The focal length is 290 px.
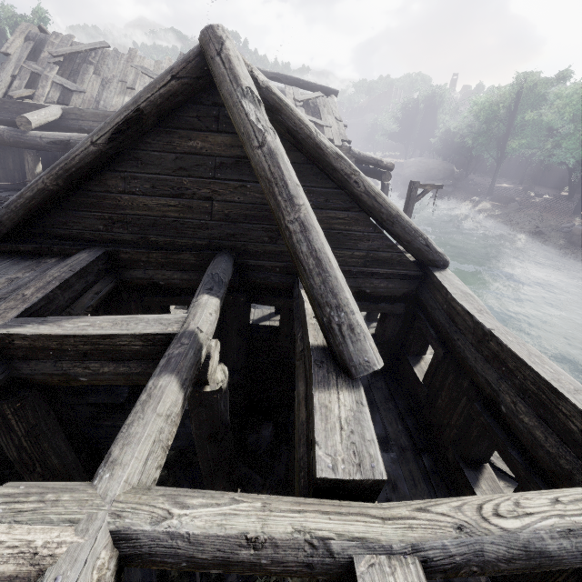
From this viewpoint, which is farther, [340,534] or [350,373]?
[350,373]

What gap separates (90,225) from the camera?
5.28 m

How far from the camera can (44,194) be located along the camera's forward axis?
477 centimetres

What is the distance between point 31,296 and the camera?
3.82 m

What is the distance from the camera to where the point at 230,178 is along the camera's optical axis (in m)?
4.95

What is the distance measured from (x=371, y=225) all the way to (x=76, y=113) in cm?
1217

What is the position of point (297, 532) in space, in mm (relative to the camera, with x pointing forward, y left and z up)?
(1725, -40, -1431)

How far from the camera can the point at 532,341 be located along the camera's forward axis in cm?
1348

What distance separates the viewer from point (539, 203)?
3030cm

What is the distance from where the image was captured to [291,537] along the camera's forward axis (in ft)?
5.59

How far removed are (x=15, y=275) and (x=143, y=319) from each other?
284cm

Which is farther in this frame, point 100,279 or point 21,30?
point 21,30

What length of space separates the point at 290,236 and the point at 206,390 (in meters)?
2.17

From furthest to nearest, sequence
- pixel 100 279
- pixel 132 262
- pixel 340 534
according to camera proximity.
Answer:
1. pixel 132 262
2. pixel 100 279
3. pixel 340 534

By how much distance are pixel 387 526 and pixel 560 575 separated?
9.11 feet

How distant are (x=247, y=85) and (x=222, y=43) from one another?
28.6 inches

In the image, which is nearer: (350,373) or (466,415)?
(350,373)

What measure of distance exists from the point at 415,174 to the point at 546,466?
46344 mm

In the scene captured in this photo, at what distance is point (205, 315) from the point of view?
11.7ft

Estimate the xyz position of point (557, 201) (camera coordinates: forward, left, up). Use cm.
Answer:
(3188, -2924, 981)

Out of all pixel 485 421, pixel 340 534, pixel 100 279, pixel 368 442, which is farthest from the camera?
pixel 100 279

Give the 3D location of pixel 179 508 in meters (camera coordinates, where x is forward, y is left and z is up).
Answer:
(1.77, 0.68, -1.33)

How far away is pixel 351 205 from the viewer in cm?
517
